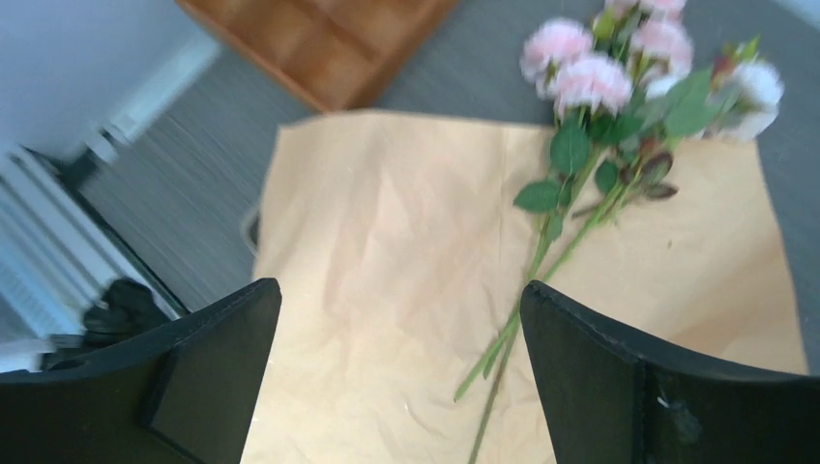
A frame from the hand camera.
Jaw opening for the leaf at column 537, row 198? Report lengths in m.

Approx. 0.038 metres.

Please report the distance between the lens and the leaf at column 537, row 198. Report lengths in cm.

Approx. 39.3 centimetres.

